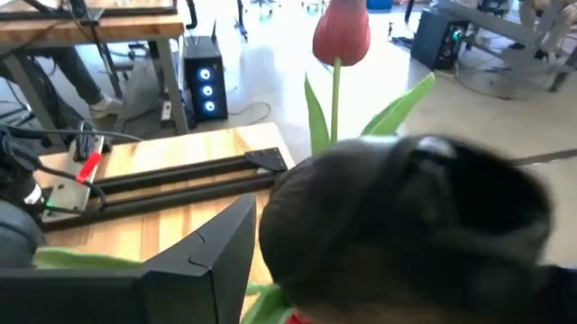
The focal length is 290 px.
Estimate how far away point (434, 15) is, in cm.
278.6
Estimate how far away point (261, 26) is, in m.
3.977
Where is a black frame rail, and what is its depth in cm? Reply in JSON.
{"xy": [263, 160], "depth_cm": 49.0}
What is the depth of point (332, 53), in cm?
17.0
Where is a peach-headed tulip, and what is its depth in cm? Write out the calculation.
Position in the image: (341, 39)
Opposite edges: (315, 33), (370, 33)
Size in pixels = 370 - 315 = 55 px
Real size ≈ 3.1 cm
Depth = focal length * real size / size in pixels = 290 * 3.1 / 55 = 16.3 cm
